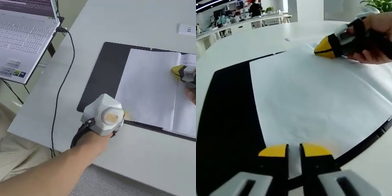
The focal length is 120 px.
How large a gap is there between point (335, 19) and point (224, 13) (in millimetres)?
4760

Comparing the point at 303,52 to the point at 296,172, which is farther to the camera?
the point at 303,52

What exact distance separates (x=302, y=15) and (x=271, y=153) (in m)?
2.988

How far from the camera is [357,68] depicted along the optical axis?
8.71 inches

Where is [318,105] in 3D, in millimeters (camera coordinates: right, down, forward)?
(34, 11, 165)

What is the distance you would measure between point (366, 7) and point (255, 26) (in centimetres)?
450.6

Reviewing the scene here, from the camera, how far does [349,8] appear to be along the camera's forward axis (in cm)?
213.5

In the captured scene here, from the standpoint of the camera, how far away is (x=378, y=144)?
0.367 ft

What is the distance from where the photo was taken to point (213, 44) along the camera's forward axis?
0.628 metres

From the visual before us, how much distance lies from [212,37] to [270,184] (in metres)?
3.425

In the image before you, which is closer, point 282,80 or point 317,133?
point 317,133

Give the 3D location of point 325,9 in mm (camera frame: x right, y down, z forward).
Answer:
(982, -2712, 2844)

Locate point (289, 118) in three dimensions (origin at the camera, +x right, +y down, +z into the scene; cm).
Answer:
(-0.6, 2.7, 15.4)

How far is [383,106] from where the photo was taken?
0.144m

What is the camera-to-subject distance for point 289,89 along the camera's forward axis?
198 millimetres

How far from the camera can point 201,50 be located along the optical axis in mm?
1796

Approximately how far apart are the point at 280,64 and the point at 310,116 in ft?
0.530

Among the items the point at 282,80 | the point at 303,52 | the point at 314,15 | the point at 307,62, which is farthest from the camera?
the point at 314,15

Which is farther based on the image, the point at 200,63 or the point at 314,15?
the point at 314,15

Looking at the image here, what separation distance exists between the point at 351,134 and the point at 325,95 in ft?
0.243

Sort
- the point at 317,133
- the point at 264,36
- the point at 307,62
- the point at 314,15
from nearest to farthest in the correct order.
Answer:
the point at 317,133 → the point at 307,62 → the point at 264,36 → the point at 314,15

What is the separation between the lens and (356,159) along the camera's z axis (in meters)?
0.106

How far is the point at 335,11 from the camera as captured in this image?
2.569 metres
